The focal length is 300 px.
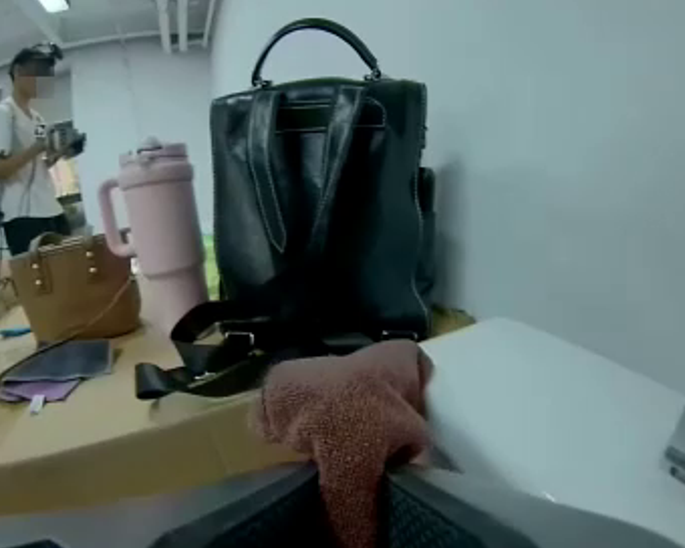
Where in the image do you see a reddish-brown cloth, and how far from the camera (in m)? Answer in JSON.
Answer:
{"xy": [349, 401], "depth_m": 0.098}

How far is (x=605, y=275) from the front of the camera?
8.61 inches

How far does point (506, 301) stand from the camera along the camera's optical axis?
0.324 m

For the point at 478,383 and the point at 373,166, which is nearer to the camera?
the point at 478,383

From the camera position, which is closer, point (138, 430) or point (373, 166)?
point (138, 430)

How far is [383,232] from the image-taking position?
12.14 inches

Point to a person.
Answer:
(33, 140)

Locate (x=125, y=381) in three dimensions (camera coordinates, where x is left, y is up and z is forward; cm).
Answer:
(24.7, -11.7, 29.1)

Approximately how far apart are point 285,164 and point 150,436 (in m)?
0.275

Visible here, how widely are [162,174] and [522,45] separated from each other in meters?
0.422

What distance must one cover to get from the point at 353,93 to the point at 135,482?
0.426 m

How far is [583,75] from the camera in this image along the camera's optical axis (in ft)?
0.678

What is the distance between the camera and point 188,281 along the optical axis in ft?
1.225

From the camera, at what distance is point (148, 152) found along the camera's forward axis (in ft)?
1.031

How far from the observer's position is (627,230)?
0.647 feet

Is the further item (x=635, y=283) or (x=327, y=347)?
(x=327, y=347)

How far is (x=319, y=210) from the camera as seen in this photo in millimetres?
276

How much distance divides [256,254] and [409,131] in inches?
8.14

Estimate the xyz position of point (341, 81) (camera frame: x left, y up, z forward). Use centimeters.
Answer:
(0.2, 20.5, 29.8)
